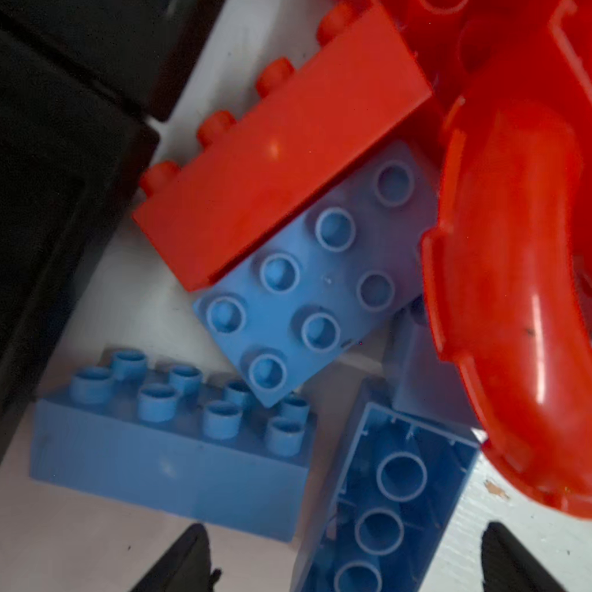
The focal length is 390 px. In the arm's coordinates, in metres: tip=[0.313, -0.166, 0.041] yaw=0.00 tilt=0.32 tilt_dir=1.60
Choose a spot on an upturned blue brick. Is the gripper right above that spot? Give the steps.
Upturned blue brick: at (379, 526)
Spot straight below the gripper: (345, 513)
Gap right in the image ≈ 0.010 m
Gap up in the image ≈ -0.005 m
Image right, in the arm's axes = (cos(yaw), sin(yaw)) = (cos(0.00), sin(0.00)) = (1.000, 0.000)
Image up, in the arm's axes = (-sin(yaw), cos(yaw)) = (0.000, 1.000)
Move = gap right · image right + gap up · image up = 0.010 · (1.000, 0.000) + (-0.005) · (0.000, 1.000) = (0.010, -0.005) m
Target = tip + move = (0.313, -0.166) + (0.010, -0.005) = (0.323, -0.171) m
Distance to move = √(0.010² + (-0.005)²) = 0.011 m
Lined up (within 0.02 m)? 0.011 < 0.02, so yes
